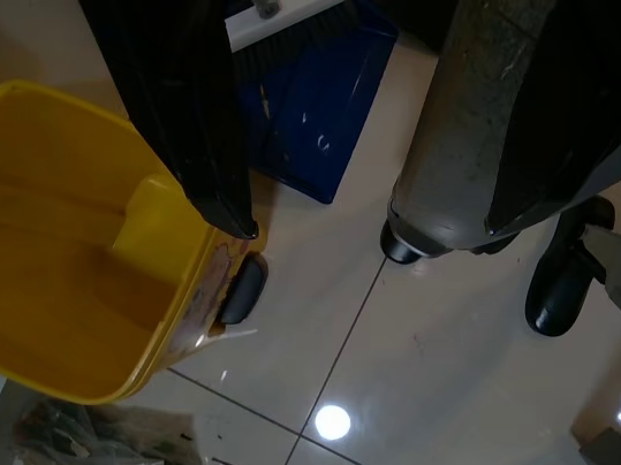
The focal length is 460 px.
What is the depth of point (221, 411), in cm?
67.4
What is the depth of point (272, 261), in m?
0.666
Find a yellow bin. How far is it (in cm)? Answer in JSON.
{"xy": [98, 276], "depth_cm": 62.2}
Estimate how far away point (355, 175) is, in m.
0.656
